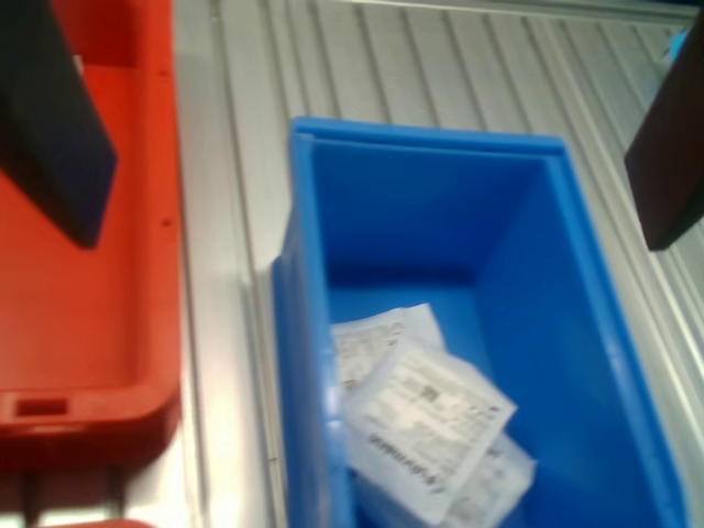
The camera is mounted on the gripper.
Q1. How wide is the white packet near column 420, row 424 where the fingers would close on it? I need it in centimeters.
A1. around 6.9 cm

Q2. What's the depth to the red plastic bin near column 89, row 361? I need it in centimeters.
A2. around 36.8 cm

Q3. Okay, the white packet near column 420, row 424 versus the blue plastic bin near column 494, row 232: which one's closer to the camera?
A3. the white packet

